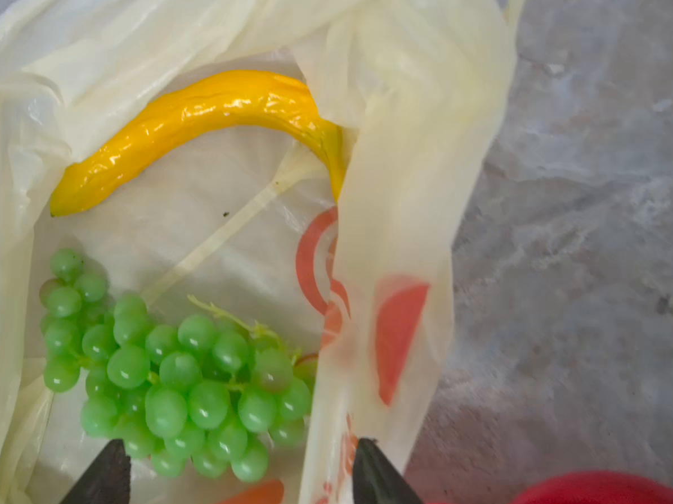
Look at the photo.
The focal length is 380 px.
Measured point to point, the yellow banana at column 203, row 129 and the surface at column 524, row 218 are 7.4 inches apart.
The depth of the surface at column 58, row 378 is 7.0 inches.
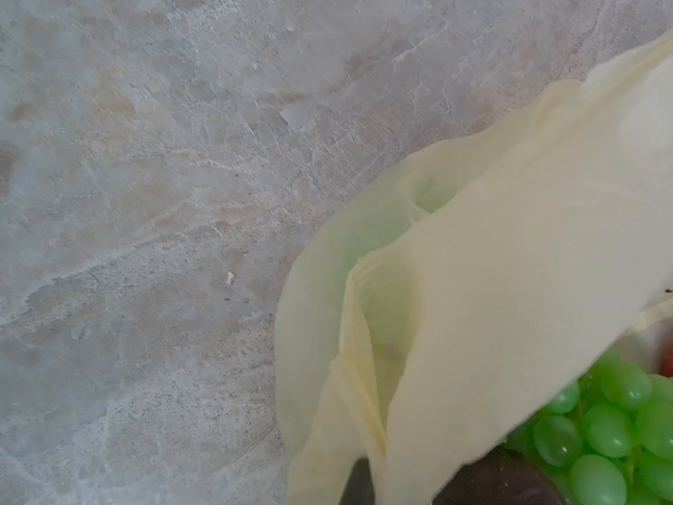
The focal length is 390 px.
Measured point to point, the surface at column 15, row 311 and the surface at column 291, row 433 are 4.2 inches apart.
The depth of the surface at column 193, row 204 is 6.7 inches.
